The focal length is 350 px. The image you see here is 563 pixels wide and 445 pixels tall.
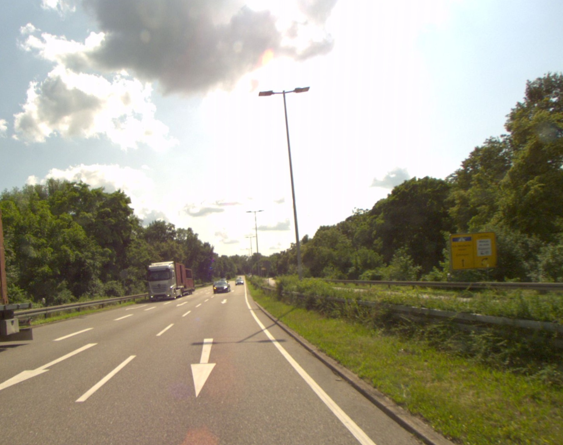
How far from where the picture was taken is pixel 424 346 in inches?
258

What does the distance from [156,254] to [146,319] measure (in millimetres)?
39304

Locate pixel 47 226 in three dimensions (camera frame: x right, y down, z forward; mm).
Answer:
(-20449, 42, 27679)

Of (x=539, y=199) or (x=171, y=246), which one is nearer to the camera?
(x=539, y=199)

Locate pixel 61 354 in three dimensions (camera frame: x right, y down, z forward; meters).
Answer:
(-5.61, 3.28, 7.65)

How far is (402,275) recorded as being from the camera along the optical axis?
42.7 m

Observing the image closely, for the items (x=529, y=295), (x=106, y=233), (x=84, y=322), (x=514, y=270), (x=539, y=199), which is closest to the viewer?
(x=84, y=322)

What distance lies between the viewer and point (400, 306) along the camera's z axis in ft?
26.5

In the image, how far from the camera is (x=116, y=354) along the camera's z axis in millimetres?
7712

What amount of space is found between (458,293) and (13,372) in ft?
77.1

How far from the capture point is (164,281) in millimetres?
32801

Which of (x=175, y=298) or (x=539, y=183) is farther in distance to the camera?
(x=175, y=298)

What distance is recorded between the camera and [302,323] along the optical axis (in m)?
11.4

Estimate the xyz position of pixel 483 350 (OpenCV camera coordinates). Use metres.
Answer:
(2.84, 1.89, 5.59)

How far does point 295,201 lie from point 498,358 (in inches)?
503

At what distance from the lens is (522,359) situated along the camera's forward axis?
4.90 m

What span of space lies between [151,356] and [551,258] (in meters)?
22.3

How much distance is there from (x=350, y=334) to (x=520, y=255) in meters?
22.2

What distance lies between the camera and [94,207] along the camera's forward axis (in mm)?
37424

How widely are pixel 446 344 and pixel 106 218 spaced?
1574 inches

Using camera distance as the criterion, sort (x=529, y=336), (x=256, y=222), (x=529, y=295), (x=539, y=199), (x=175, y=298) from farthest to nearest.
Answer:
(x=256, y=222) → (x=175, y=298) → (x=539, y=199) → (x=529, y=295) → (x=529, y=336)

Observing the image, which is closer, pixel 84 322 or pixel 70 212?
pixel 84 322

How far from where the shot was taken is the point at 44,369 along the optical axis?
6.15 meters
